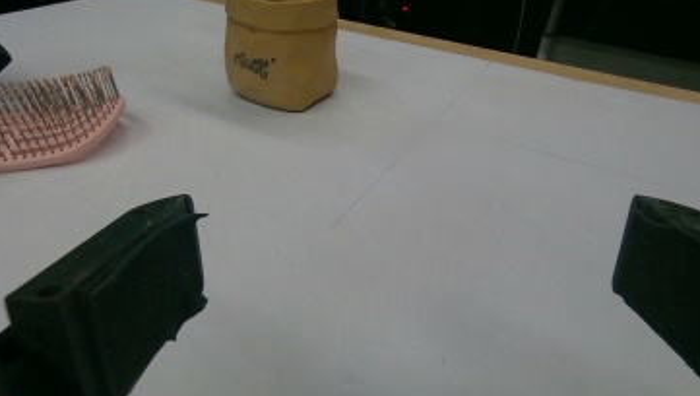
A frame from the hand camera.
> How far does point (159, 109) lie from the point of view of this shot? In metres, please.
Depth: 0.309 metres.
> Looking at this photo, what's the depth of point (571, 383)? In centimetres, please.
Approximately 14.7 centimetres.
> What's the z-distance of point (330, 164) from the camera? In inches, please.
About 10.1 inches from the camera.
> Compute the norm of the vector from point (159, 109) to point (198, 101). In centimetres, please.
Roughly 2.8 centimetres.
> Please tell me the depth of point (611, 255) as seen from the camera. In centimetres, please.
I'd say 19.8 centimetres.
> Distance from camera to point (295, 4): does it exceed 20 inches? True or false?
false
